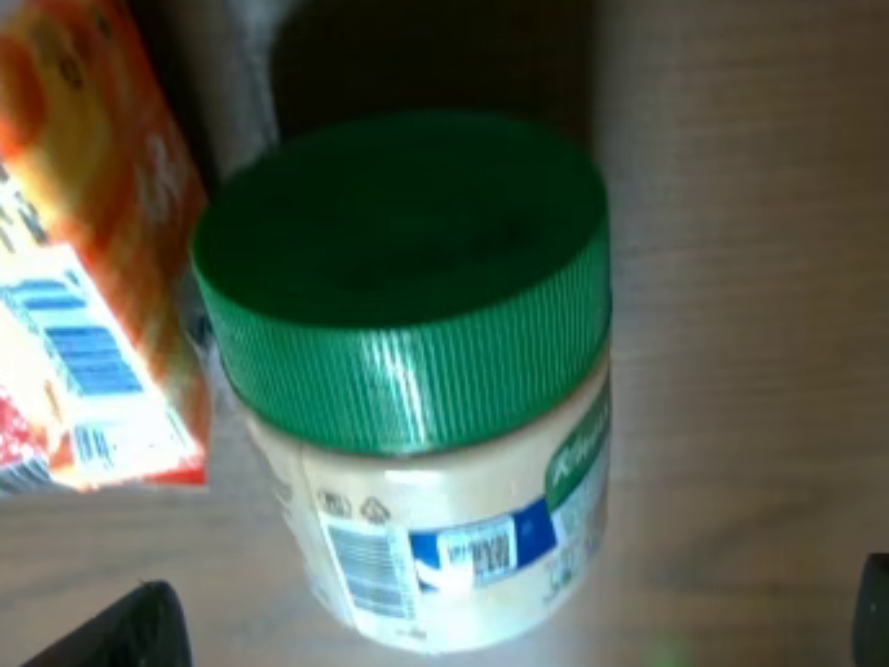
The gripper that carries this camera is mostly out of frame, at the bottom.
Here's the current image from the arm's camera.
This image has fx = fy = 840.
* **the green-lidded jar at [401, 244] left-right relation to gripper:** Left.
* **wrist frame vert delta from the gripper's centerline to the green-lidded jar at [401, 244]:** 1.3 in up.
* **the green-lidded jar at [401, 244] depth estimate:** 4.9 in.
